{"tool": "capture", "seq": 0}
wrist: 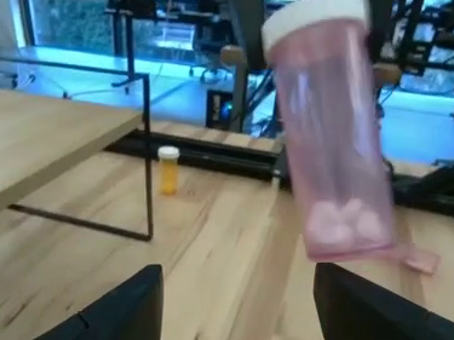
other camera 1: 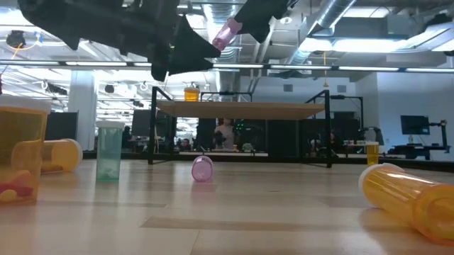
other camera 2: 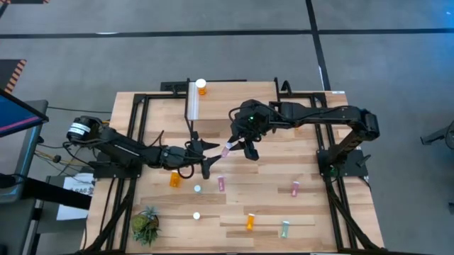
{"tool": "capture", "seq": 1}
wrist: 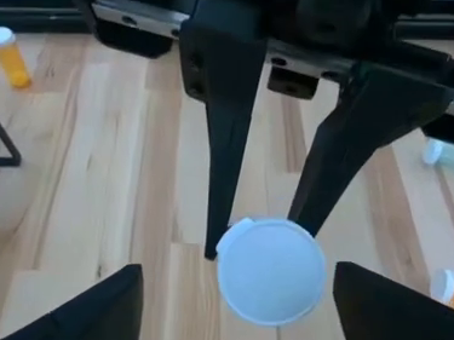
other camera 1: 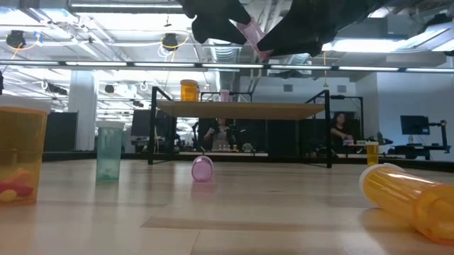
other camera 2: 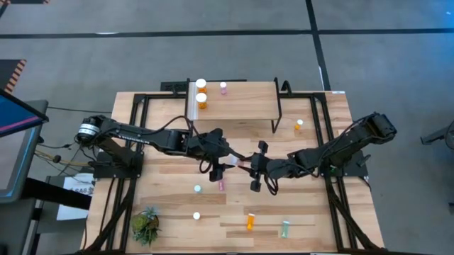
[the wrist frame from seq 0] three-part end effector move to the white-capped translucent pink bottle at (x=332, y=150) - right by 2.0 cm, then up by 3.8 cm, then back by 0.6 cm
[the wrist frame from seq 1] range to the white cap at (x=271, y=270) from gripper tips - 1.8 cm
